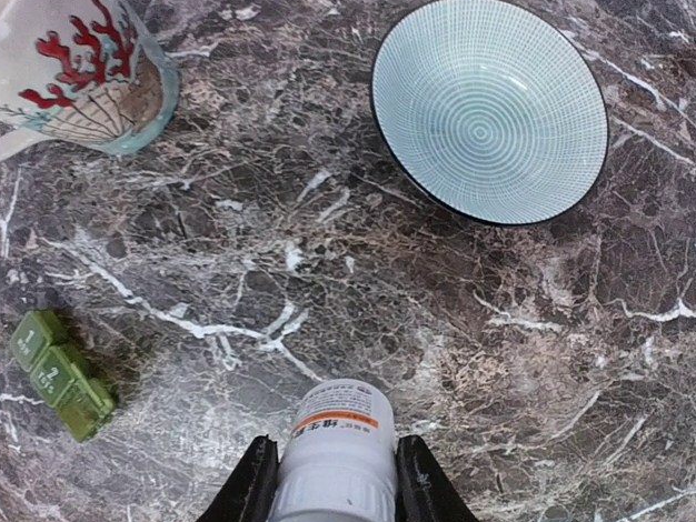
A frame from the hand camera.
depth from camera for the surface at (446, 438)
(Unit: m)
Maybe 0.199 m.
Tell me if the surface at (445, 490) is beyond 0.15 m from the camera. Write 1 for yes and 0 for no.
0
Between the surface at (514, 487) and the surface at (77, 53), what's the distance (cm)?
I'd say 32.3 cm.
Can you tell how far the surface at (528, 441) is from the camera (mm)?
Somewhere near 197 mm.
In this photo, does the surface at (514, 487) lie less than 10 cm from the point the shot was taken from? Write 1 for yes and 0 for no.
0
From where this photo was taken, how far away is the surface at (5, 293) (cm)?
Roughly 21.0 cm.
